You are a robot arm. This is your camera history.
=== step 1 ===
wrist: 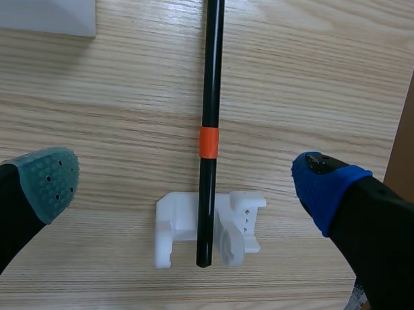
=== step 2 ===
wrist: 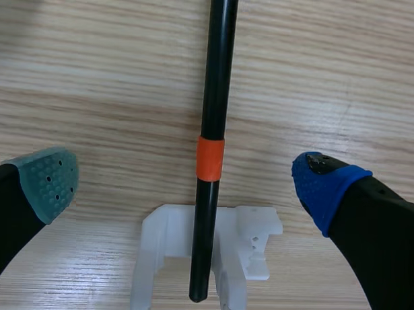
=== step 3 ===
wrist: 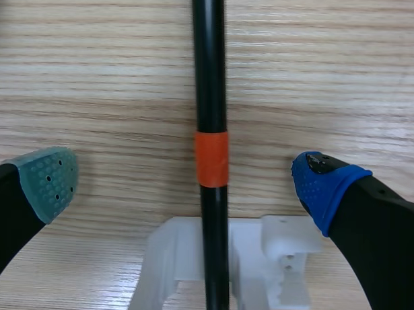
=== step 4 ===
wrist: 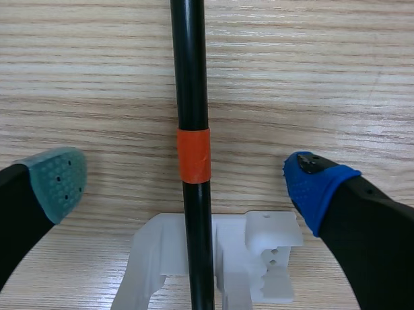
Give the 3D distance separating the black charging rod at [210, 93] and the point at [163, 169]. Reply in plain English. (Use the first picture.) The direct distance between the black charging rod at [210, 93] and the point at [163, 169] works out to 7.1 cm.
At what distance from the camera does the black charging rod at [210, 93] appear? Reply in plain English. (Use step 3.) In camera coordinates, the black charging rod at [210, 93] has a depth of 9.2 cm.
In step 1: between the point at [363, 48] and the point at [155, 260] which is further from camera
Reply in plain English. Checking the point at [363, 48] against the point at [155, 260], the farther from the camera turns out to be the point at [363, 48].
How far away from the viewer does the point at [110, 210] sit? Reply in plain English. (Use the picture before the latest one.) In camera coordinates, the point at [110, 210] has a depth of 14.6 cm.
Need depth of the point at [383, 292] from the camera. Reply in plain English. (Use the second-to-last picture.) The depth of the point at [383, 292] is 6.8 cm.
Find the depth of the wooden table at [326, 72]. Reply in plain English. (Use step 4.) The estimated depth of the wooden table at [326, 72] from the camera is 11.6 cm.
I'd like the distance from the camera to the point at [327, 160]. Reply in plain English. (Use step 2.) The depth of the point at [327, 160] is 9.3 cm.
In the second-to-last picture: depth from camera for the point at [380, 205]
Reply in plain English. The camera is separated from the point at [380, 205] by 6.8 cm.
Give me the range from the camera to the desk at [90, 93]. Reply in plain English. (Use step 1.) Relative to the camera, the desk at [90, 93] sits at a depth of 18.5 cm.
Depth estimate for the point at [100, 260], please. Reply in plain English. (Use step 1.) As far as I can tell, the point at [100, 260] is 21.8 cm from the camera.
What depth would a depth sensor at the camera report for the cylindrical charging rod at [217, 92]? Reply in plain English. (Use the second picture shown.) The depth of the cylindrical charging rod at [217, 92] is 11.8 cm.
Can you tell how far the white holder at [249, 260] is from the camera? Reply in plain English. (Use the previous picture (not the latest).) The white holder at [249, 260] appears at a camera distance of 12.3 cm.
